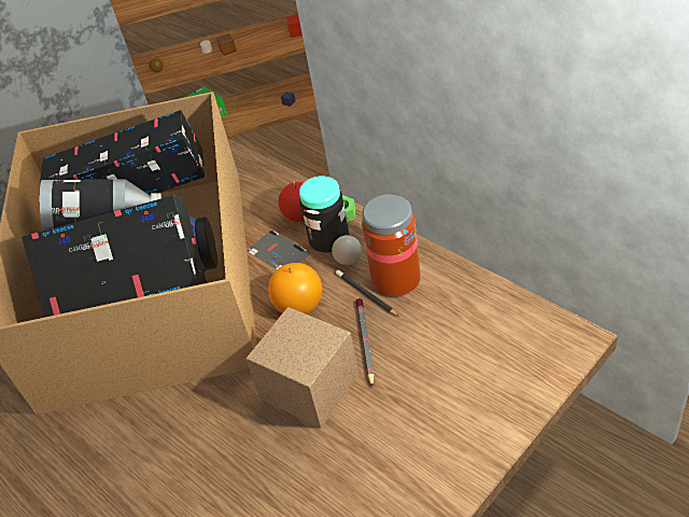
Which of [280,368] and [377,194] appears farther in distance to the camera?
[377,194]

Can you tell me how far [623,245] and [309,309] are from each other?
23.63 inches

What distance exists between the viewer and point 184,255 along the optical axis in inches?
41.60

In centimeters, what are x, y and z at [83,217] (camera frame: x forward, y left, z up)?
(110.9, 34.4, 5.5)

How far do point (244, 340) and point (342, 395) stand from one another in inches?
5.61

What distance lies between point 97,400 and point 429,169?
83.1 centimetres

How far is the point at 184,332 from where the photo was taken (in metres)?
1.042

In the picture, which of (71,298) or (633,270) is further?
(633,270)

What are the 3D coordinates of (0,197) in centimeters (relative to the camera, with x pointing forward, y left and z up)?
(148.5, 60.6, 10.7)

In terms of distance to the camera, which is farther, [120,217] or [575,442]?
[575,442]

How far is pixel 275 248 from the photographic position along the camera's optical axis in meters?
1.264

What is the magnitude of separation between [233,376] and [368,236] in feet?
0.841

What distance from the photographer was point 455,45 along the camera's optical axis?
1407 mm

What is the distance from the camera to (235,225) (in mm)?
1183

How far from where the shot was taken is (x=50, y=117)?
4.897 feet

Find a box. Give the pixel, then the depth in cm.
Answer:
(135, 156), 115.4 cm

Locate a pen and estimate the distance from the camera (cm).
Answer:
(366, 292), 116.9 cm

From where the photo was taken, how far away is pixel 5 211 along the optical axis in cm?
114.2

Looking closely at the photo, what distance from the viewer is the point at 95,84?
5.031 ft
